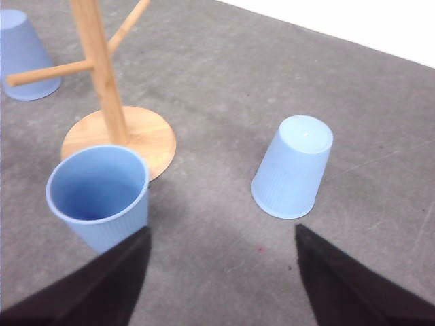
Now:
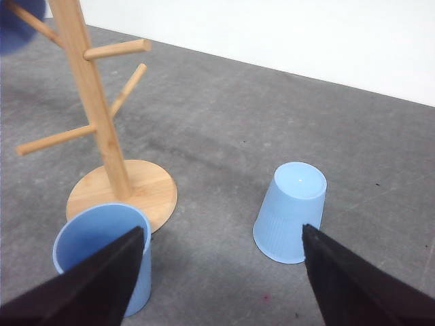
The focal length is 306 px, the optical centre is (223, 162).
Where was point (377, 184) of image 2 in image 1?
[381, 146]
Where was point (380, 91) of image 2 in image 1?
[394, 52]
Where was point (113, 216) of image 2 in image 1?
[110, 160]
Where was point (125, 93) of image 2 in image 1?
[125, 29]
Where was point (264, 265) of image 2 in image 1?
[261, 219]
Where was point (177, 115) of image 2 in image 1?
[179, 63]
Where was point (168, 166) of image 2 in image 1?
[168, 115]
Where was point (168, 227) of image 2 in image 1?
[165, 177]
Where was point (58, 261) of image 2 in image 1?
[51, 201]
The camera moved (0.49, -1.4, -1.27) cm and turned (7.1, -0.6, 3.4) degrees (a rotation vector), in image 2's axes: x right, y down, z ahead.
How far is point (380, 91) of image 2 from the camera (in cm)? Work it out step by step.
Same point in image 1: (394, 52)
Lens distortion: small
Corrected for the turn = (394, 52) rotated by (-7.1, 0.6, -3.4) degrees = (386, 83)
Shift in y = 83 - 91 = -8 px, too small to triangulate
Depth ~ 66.9 cm
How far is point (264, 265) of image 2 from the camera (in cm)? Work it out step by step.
Same point in image 1: (261, 219)
Lens distortion: small
Corrected for the turn = (261, 219) rotated by (-7.1, 0.6, -3.4) degrees = (270, 257)
Shift in y = 257 - 265 = -8 px, too small to triangulate
Depth ~ 37.8 cm
